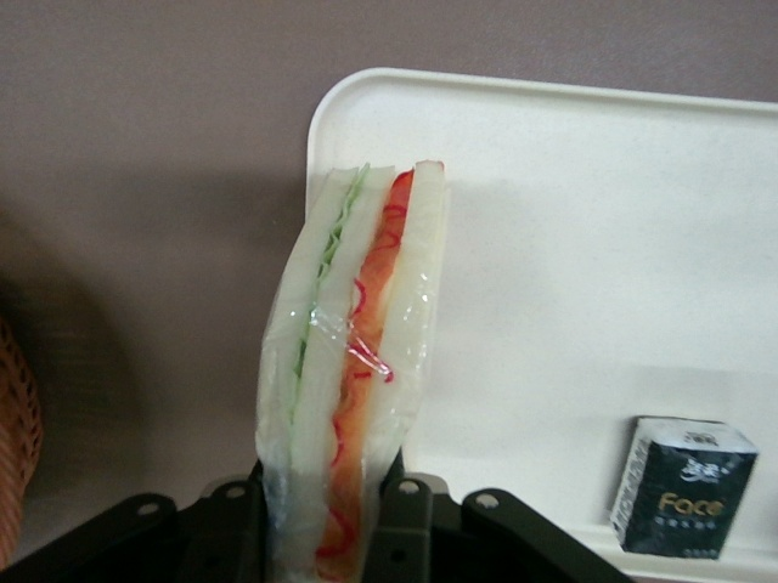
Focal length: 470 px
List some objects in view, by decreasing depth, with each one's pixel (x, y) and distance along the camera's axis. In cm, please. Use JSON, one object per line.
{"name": "dark tissue pack", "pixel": [682, 488], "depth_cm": 24.7}
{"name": "white tray", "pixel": [612, 255], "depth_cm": 23.5}

